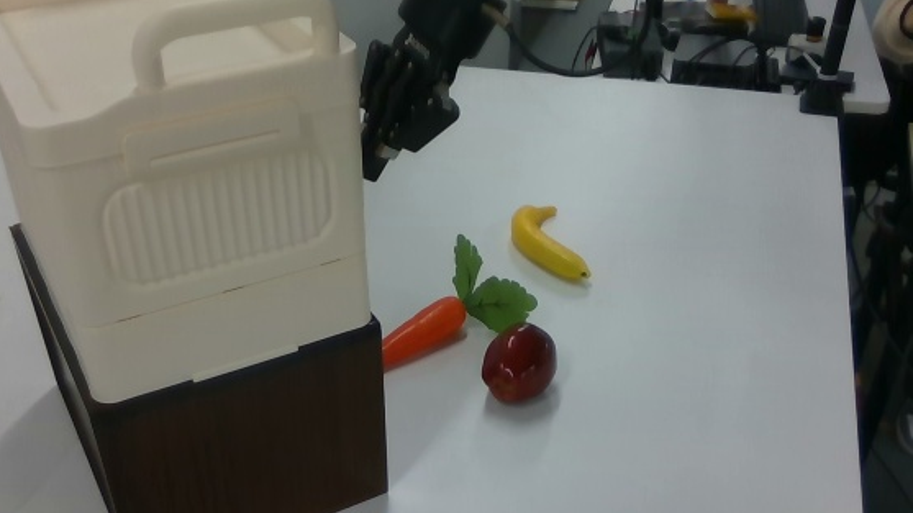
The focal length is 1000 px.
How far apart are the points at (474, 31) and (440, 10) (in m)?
0.032
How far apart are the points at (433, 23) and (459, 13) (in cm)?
2.1
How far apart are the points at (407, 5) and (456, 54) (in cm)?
5.4
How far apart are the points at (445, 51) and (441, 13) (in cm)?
2.8
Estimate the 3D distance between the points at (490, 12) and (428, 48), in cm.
5.6
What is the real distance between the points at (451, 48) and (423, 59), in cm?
2.9
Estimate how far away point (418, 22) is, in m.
0.769
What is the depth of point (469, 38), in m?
0.774
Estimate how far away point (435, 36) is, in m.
0.768
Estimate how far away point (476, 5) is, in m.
0.762
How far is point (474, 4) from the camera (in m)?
0.759
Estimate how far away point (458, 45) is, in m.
0.773
